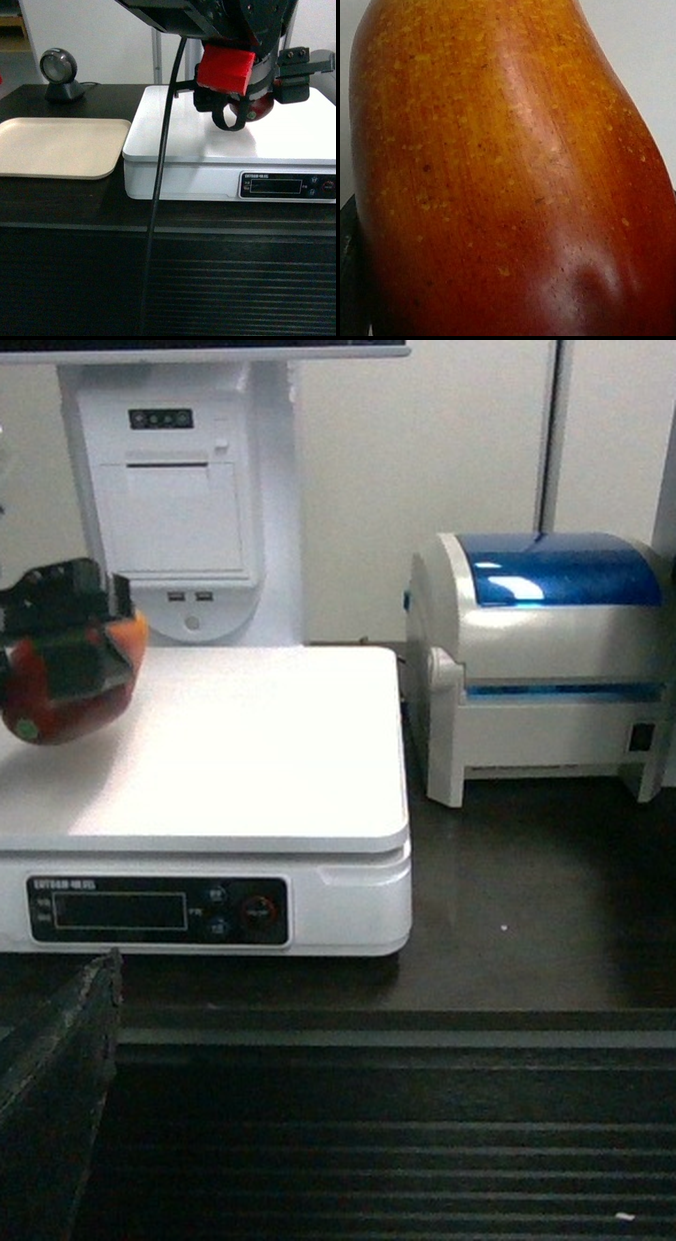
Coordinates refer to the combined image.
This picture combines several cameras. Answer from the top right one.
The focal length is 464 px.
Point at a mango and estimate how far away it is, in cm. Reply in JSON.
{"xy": [510, 163], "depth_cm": 6.5}
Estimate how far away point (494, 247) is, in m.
0.06
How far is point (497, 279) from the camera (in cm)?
6.3
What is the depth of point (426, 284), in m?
0.07
